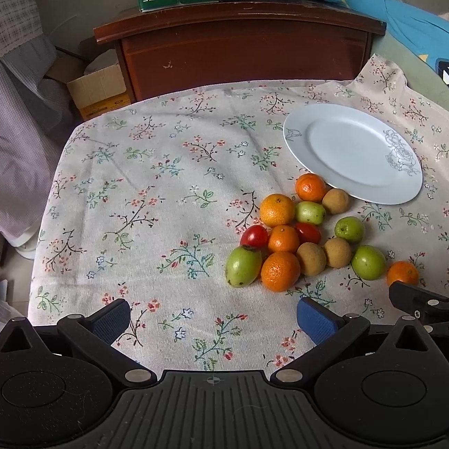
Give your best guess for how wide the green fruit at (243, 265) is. About 2.7 cm.
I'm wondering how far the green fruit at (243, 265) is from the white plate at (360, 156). About 23.1 cm.
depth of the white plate About 28.6 cm.
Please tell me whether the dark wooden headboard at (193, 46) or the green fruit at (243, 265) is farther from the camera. The dark wooden headboard.
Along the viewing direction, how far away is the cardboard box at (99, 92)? About 44.0 cm.
